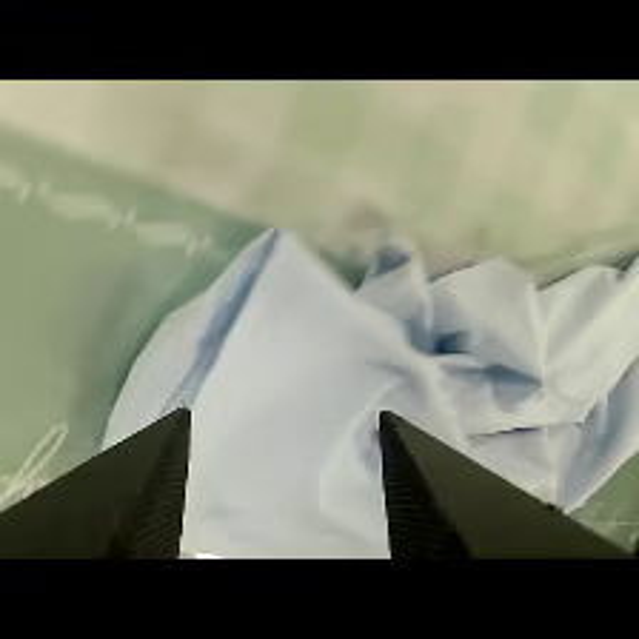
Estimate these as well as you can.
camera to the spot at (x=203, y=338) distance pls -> 29.6 centimeters
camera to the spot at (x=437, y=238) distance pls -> 37.2 centimeters
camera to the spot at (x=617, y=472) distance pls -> 64.3 centimeters
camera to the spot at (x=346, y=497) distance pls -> 37.8 centimeters
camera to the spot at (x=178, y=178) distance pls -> 26.8 centimeters
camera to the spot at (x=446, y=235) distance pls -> 37.6 centimeters
